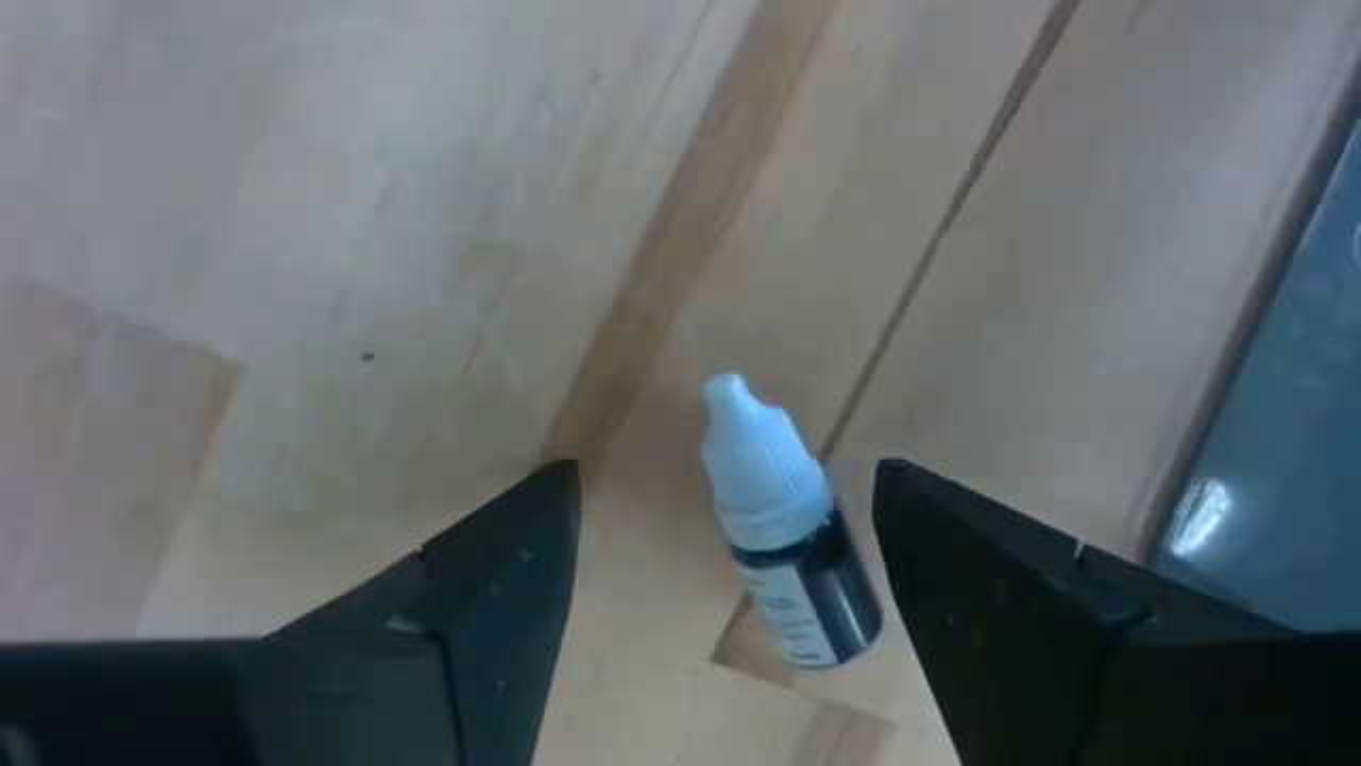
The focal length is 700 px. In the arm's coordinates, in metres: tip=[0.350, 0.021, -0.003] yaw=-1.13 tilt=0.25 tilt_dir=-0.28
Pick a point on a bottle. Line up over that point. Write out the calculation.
Bottle: at (785, 528)
Where the gripper would land: (744, 500)
Gap right in the image ≈ 0.003 m
Gap up in the image ≈ 0.000 m
Image right, in the arm's axes = (cos(yaw), sin(yaw)) = (cos(-1.13), sin(-1.13)) = (0.427, -0.904)
Image up, in the arm's axes = (-sin(yaw), cos(yaw)) = (0.904, 0.427)
Move = gap right × image right + gap up × image up = 0.003 × (0.427, -0.904) + 0.000 × (0.904, 0.427) = (0.001, -0.003) m
New position = tip + move = (0.350, 0.021) + (0.001, -0.003) = (0.351, 0.018) m
Distance to move = √(0.001² + (-0.003)²) = 0.003 m
Already lined up (within 0.02 m)? 0.003 < 0.02, so yes
